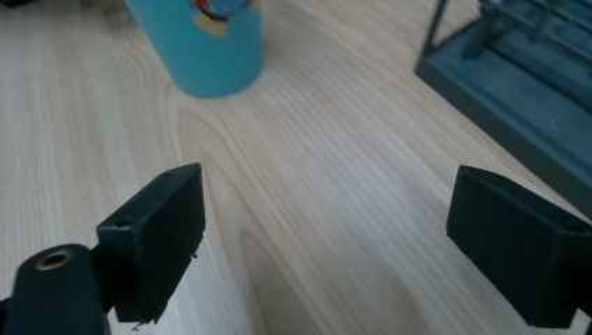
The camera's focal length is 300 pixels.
Q: distance from camera to the surface at (178, 99)?
A: 49.1 centimetres
B: 11.6 centimetres
C: 30.3 centimetres
D: 18.7 centimetres
A: D
Q: Is the gap between the camera and the surface at (467, 122) smaller than 30 centimetres?
A: Yes
B: No
A: A
Q: How far is the surface at (348, 232) from the surface at (467, 122)?
A: 4.8 centimetres
B: 2.4 centimetres
C: 18.9 centimetres
D: 9.5 centimetres
A: D
Q: The surface at (370, 138) is how far from the camera?
A: 10.9 centimetres
B: 24.7 centimetres
C: 16.4 centimetres
A: C
Q: Does the surface at (144, 211) or the surface at (437, 35) sit farther from the camera?
A: the surface at (437, 35)
B: the surface at (144, 211)
A: A
Q: Of the surface at (124, 246) and the surface at (348, 232), which lies nearer to the camera?
A: the surface at (124, 246)
B: the surface at (348, 232)
A: A
